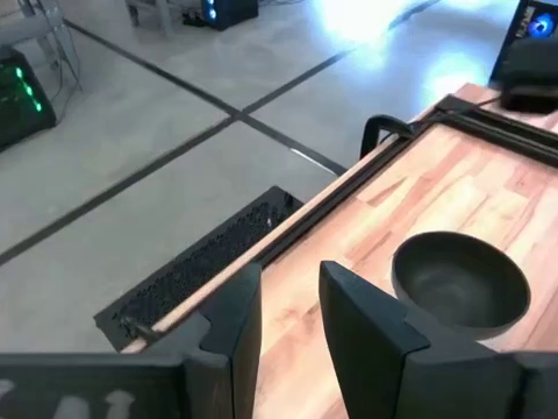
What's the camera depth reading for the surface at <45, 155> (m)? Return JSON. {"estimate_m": 2.3}
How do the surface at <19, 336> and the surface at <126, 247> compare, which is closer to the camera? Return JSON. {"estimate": "surface at <19, 336>"}
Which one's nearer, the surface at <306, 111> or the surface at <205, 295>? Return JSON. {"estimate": "surface at <205, 295>"}
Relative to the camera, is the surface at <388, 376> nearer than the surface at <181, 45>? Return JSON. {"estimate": true}
